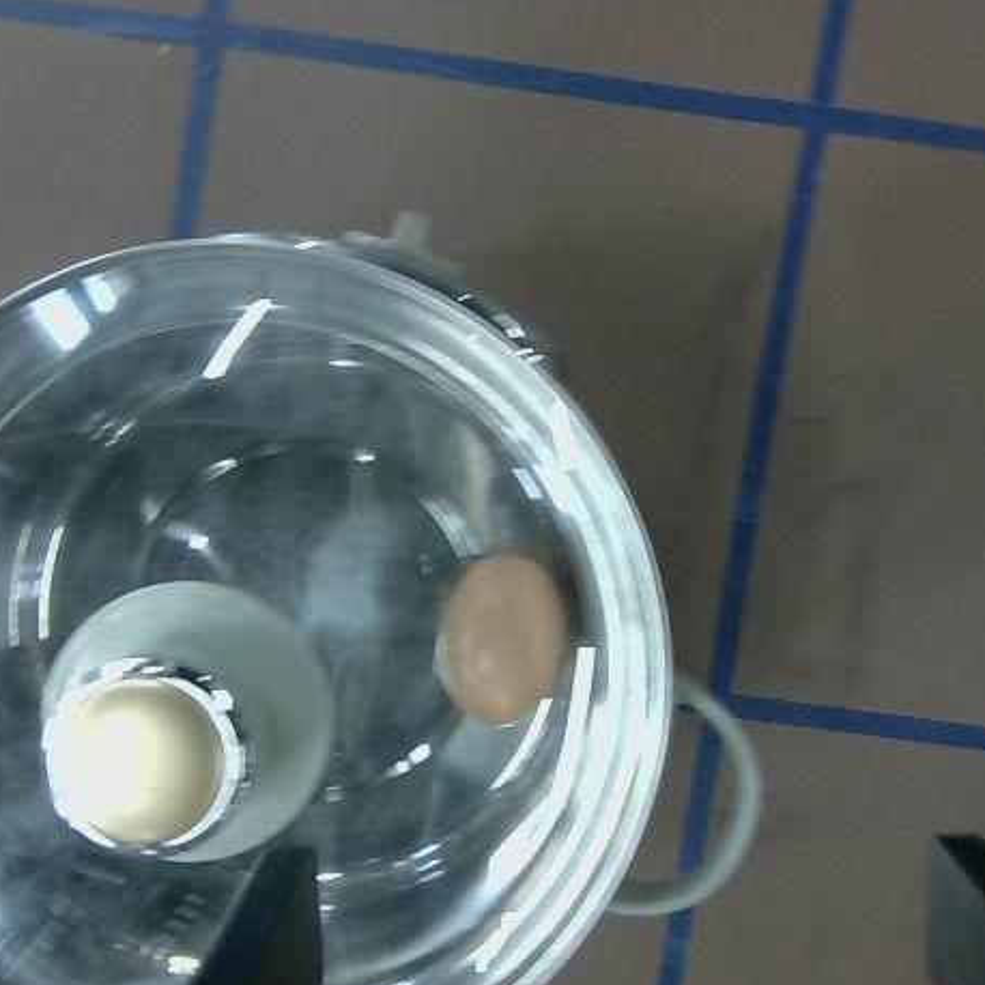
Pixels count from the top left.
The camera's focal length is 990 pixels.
From this vantage point, how far off is the egg at pixel <504, 622>, in centimetres? Number only.
29.8
Gripper-to-egg at pixel <504, 622> alignment offset, please. I need it in centimetres.
left by 2.3; up by 0.7
